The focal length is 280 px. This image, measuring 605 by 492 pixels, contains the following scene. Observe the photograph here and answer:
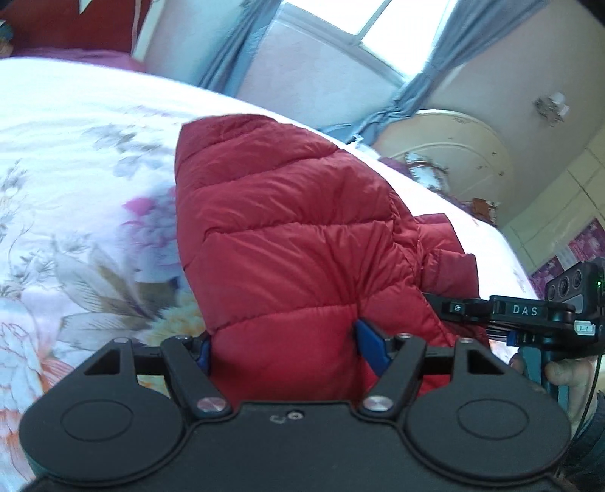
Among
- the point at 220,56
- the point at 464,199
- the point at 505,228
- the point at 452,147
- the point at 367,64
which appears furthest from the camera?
the point at 505,228

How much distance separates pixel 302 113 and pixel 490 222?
1.843 metres

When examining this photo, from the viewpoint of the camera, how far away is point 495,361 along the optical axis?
2.97 inches

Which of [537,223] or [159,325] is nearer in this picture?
[159,325]

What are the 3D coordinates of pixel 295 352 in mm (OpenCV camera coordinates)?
(-2, 41, 128)

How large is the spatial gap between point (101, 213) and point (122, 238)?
0.119 ft

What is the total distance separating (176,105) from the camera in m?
0.390

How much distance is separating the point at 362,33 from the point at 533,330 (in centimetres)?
149.3

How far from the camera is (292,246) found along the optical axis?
149 millimetres

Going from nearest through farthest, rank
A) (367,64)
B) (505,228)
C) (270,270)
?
(270,270) → (367,64) → (505,228)

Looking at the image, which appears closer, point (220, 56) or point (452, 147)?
point (220, 56)

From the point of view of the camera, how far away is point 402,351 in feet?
0.294

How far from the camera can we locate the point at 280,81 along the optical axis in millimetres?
1197

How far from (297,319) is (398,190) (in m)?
0.581

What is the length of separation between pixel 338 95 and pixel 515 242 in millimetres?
2418

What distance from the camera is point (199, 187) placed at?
16.3cm

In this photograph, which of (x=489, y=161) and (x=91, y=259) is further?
(x=489, y=161)

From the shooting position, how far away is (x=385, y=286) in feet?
0.526

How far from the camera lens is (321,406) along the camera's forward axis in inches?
2.54

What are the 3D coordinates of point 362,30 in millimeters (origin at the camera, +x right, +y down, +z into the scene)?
(309, -1153, 1054)

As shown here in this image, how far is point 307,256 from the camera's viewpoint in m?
0.149

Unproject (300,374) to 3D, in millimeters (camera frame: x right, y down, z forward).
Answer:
(0, 50, 123)

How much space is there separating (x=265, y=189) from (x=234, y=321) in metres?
0.072
